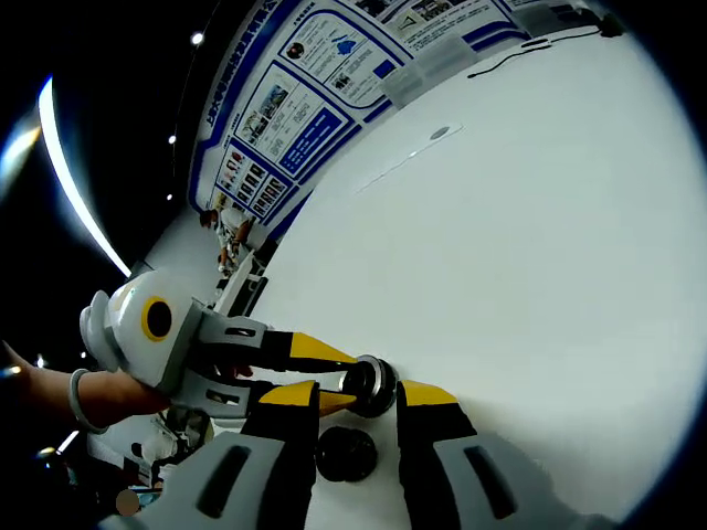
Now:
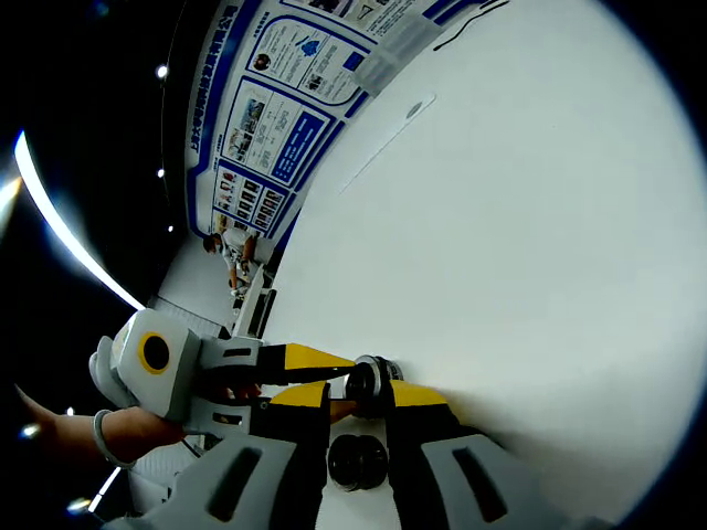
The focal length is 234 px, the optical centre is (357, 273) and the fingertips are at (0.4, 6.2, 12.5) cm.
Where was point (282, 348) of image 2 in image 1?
[289, 335]
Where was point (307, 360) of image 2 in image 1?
[312, 351]
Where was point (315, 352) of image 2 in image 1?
[321, 344]
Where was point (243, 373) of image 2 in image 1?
[242, 353]
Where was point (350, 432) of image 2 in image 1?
[342, 424]
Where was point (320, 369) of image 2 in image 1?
[323, 361]
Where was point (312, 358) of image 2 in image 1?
[317, 349]
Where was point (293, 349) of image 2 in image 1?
[300, 338]
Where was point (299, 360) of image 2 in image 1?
[305, 350]
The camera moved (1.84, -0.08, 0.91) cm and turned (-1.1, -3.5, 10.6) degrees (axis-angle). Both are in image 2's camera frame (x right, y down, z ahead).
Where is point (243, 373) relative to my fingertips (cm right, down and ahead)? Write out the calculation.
Match in image 1: (242, 353)
Lens distortion: too large to triangulate
Depth by eye ≈ 15.3 cm
Right of the camera ≈ -8.8 cm
Down from the camera ≈ 7.7 cm
Offset = (right, down, depth) − fingertips = (-8.8, 7.7, 15.3) − (0.4, 6.2, 12.5) = (-9.2, 1.5, 2.8) cm
Is that point where the fingertips would close? no
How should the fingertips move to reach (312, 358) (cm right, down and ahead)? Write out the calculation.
Match in image 1: (317, 349)
Lens distortion: too large to triangulate
Depth by eye ≈ 14.7 cm
Right of the camera ≈ -3.0 cm
Down from the camera ≈ 5.7 cm
Offset = (right, down, depth) − fingertips = (-3.0, 5.7, 14.7) − (0.4, 6.2, 12.5) = (-3.4, -0.5, 2.2) cm
Is that point where the fingertips would close? no
